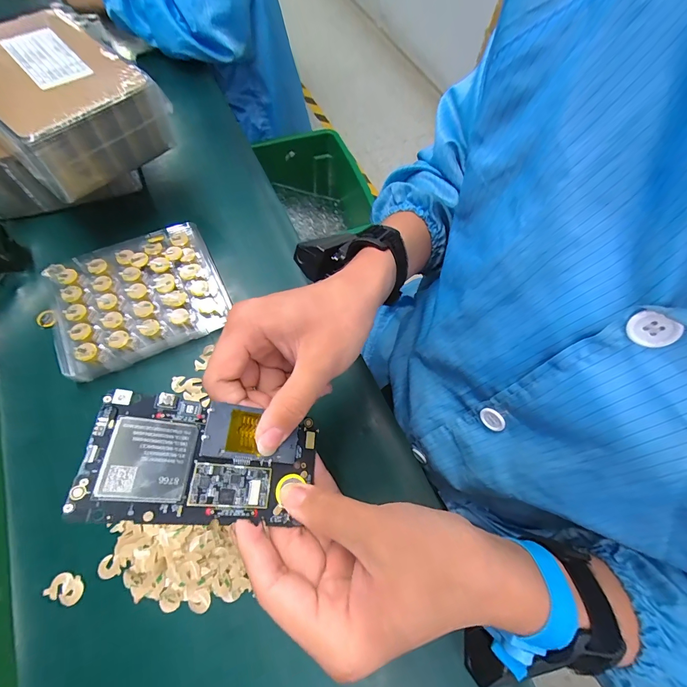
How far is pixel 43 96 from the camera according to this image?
1.052 feet

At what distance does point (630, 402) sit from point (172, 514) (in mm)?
245

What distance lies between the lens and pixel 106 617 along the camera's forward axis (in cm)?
27.1

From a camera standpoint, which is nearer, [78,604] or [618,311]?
[618,311]

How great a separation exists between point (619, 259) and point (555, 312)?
0.039 meters

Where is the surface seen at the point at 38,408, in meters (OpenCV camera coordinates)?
(-0.314, 0.067, 0.342)

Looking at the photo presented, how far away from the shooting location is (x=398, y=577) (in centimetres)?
16.3

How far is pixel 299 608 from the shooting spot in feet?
0.532

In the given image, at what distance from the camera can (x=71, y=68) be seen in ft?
1.058

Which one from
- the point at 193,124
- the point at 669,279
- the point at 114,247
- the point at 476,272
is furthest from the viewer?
the point at 193,124

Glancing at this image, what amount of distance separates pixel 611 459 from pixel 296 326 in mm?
191

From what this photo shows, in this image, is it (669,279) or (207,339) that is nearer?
(669,279)

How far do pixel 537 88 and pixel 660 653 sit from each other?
33.3 cm

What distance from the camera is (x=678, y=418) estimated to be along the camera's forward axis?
15.5 cm

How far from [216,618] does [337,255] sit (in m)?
0.322

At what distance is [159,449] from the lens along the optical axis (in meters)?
0.183

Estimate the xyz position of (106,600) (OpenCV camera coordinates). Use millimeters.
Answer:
(-196, 213, 276)

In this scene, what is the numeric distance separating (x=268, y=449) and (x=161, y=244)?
318 mm

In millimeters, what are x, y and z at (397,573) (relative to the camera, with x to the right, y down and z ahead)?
(27, 113, 163)

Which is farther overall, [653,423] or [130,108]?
[130,108]

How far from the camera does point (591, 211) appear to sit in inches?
6.93

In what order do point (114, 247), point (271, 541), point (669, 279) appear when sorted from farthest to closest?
1. point (114, 247)
2. point (271, 541)
3. point (669, 279)

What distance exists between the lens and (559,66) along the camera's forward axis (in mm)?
184
